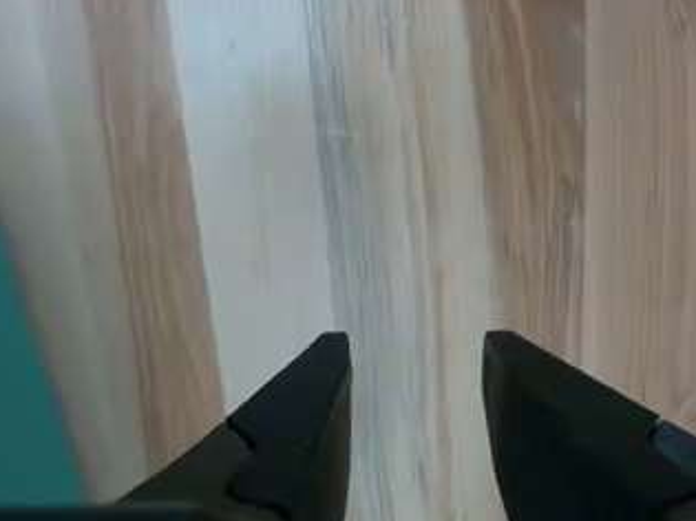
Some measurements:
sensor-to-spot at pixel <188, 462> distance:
0.067 meters
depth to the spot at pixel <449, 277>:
0.248 meters
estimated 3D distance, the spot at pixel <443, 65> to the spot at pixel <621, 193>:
0.073 meters
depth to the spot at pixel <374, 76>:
0.229 meters
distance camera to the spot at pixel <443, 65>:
0.227 meters
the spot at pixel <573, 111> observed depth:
0.229 meters
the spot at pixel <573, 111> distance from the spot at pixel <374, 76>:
0.065 meters
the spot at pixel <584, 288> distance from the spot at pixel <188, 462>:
0.204 meters
